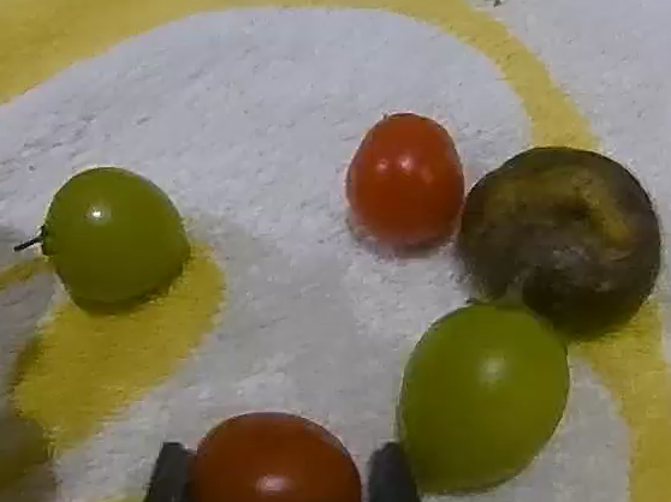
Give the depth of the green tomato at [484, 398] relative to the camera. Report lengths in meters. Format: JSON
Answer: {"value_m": 0.111}
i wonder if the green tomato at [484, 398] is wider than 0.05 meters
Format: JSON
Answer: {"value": false}
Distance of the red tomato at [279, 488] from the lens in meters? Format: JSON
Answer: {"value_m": 0.111}
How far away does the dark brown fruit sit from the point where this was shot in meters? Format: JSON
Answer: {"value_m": 0.125}
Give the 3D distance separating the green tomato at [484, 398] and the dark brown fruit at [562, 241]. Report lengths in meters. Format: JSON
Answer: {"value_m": 0.035}
